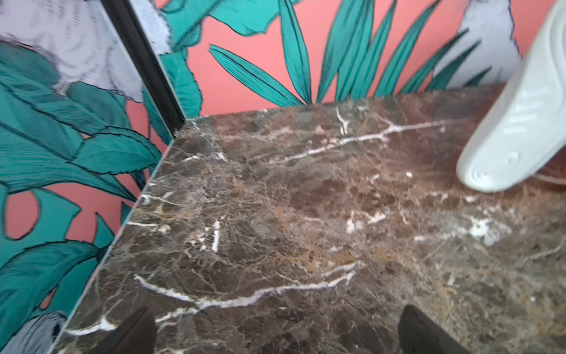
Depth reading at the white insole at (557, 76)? roughly 17.3 cm
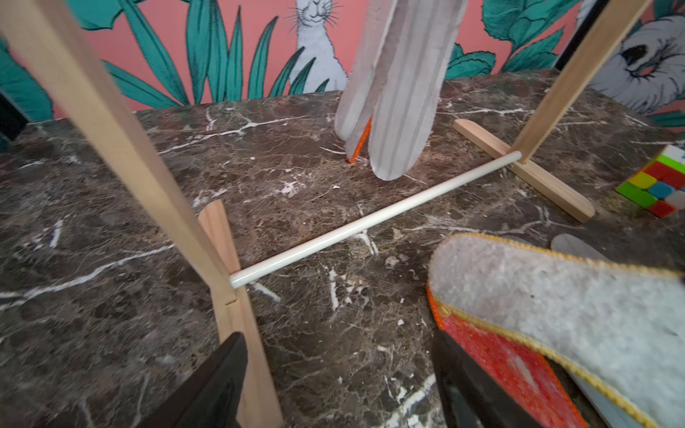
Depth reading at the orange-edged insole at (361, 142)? roughly 32.2 cm
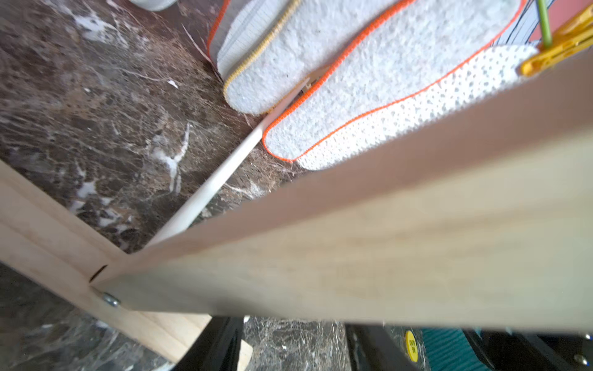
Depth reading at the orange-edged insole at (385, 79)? roughly 16.6 cm
